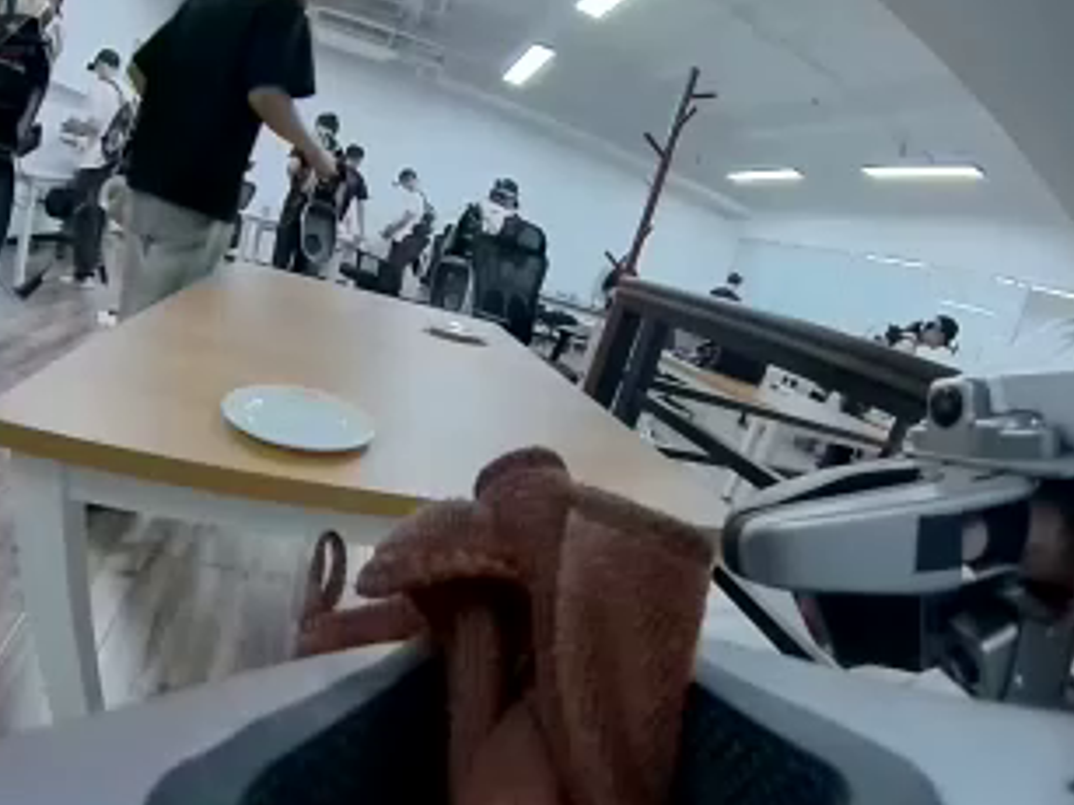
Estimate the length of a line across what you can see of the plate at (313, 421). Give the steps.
Physical size ≈ 14.4 cm
Edges: (221, 405), (373, 431)
Size in the image = √((373 − 221)² + (431 − 405)²) = 154 px
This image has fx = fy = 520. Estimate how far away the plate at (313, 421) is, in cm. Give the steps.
Depth = focal length × physical size ÷ size in the image = 520 × 14.4 ÷ 154 = 48.6 cm
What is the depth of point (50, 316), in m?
2.410
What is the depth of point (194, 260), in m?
1.222
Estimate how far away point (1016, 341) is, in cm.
320.8
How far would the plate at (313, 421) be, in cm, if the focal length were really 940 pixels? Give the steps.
Depth = focal length × physical size ÷ size in the image = 940 × 14.4 ÷ 154 = 87.9 cm
